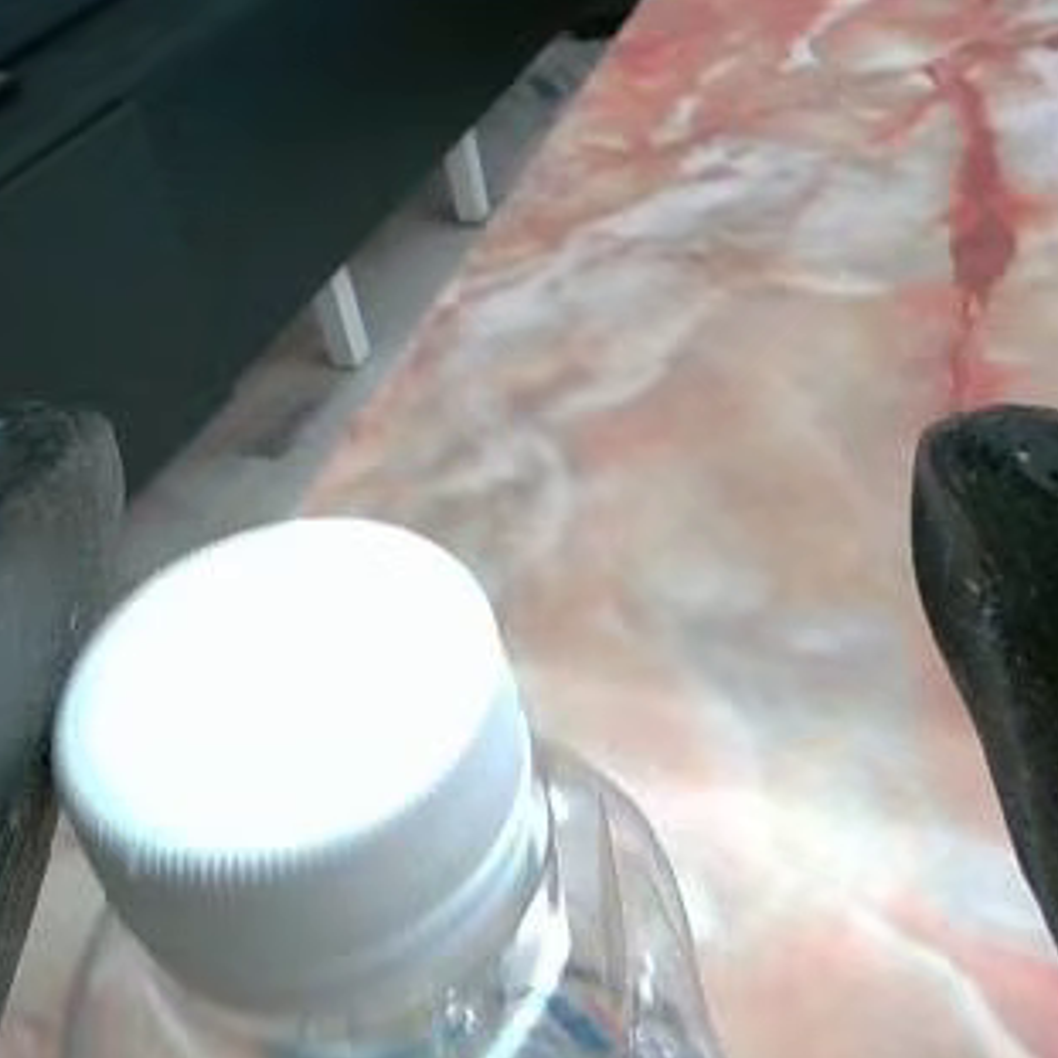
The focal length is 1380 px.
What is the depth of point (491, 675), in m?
0.079
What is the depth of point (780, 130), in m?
0.444
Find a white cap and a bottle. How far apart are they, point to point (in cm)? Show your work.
White cap: pixel (294, 746), depth ≈ 7.6 cm
Bottle: pixel (392, 944), depth ≈ 7.5 cm
Offset in the image plane ≈ 1.2 cm
Depth offset = 7.6 − 7.5 = 0.1 cm
Straight-line distance = √(offset in the image plane² + depth offset²) = √(1.2² + 0.1²) = 1.2 cm
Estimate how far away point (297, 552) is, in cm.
9.1
